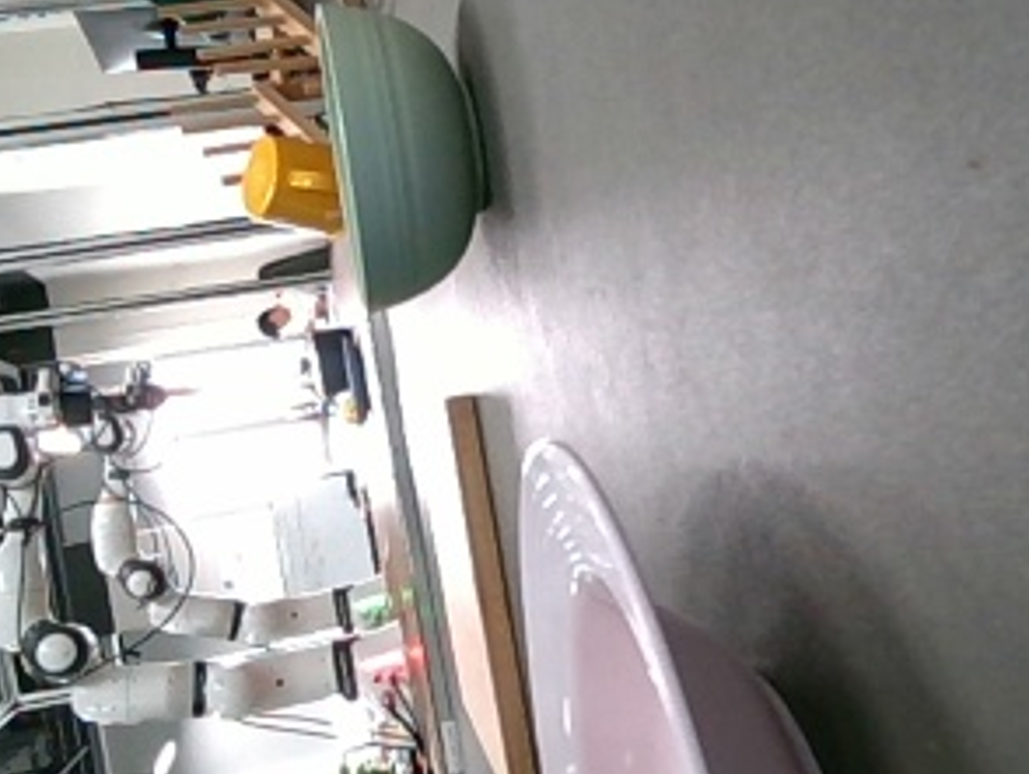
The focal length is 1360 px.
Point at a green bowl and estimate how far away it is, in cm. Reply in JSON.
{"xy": [400, 110], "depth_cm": 53.5}
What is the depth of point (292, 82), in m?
1.127
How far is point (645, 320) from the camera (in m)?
0.337
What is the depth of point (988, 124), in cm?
15.8
